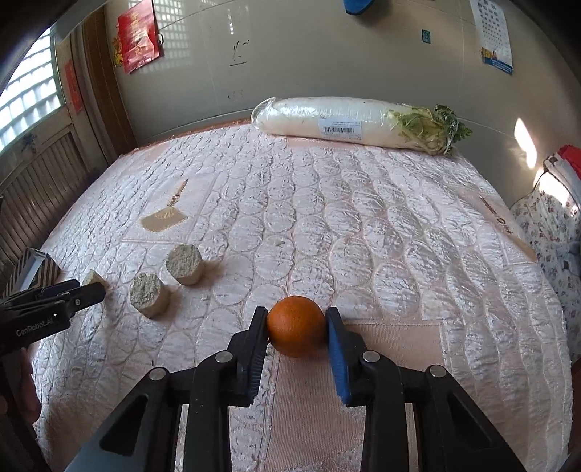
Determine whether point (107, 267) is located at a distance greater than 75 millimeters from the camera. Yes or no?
yes

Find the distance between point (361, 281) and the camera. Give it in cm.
About 14.3 centimeters.

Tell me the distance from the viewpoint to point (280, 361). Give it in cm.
11.5 centimeters from the camera.

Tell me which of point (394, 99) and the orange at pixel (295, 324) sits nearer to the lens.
The orange at pixel (295, 324) is nearer.

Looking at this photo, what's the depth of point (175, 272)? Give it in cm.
I'd estimate 14.6 centimeters.

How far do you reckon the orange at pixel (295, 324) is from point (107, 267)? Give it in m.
Approximately 0.219 meters.

